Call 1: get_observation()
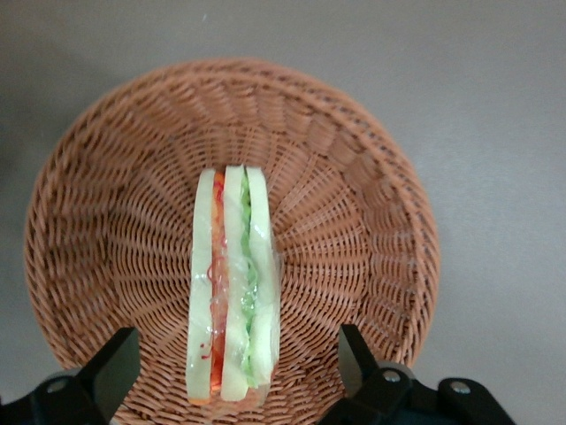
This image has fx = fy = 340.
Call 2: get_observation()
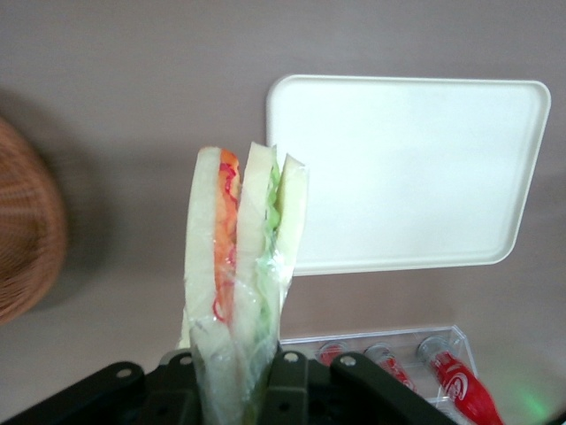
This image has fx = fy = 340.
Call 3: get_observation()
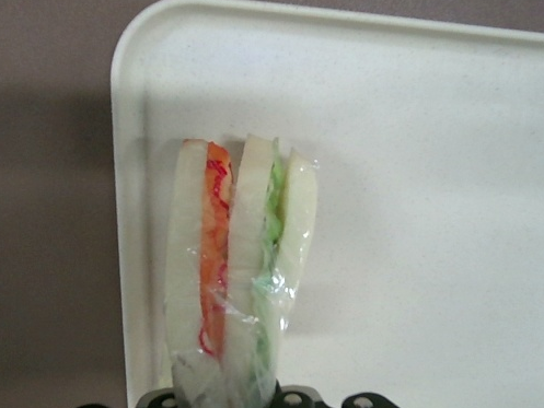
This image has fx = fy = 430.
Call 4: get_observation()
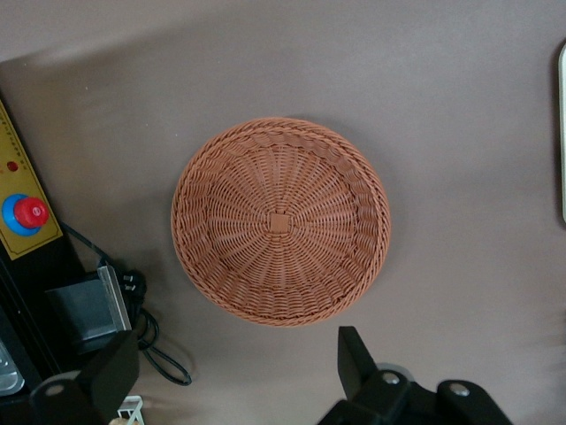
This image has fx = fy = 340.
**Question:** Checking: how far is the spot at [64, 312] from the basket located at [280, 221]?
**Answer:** I get 0.339m.

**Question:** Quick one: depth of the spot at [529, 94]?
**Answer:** Its depth is about 0.437m.

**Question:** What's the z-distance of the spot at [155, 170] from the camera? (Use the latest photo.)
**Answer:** Looks like 0.502m.

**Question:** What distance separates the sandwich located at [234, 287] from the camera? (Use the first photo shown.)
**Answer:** Approximately 0.200m.

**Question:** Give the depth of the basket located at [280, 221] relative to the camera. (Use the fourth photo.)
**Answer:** The camera is 0.499m from the basket located at [280, 221].

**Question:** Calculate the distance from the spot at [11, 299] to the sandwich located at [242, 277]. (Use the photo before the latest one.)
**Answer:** approx 0.154m

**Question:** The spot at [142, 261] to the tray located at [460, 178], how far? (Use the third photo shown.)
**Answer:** Close to 0.159m.

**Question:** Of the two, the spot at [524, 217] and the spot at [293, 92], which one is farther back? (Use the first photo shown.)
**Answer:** The spot at [524, 217], it's more distant.

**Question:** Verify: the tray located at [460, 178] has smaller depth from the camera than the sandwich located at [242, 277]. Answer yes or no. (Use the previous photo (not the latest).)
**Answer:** No.

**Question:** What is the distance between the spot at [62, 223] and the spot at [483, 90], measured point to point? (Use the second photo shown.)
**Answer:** About 0.548m.

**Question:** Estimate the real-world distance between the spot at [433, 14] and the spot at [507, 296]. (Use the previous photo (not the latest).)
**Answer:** Straight line: 0.149m.

